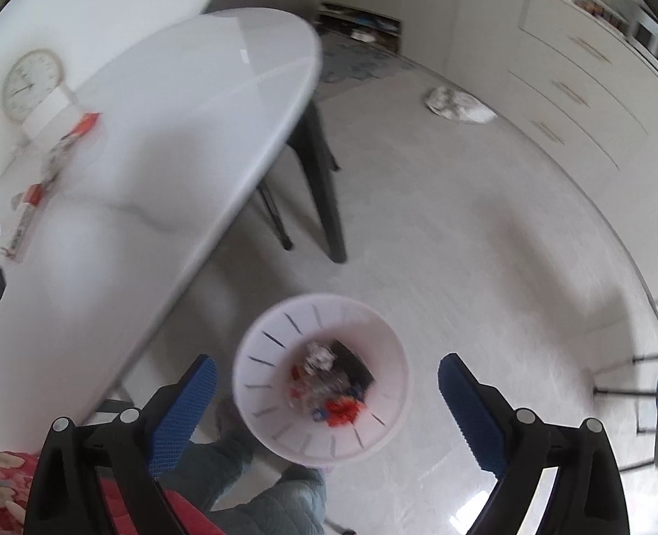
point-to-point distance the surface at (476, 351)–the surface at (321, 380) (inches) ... 24.3
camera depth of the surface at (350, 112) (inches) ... 52.7
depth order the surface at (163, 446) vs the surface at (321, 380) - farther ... surface at (321, 380)
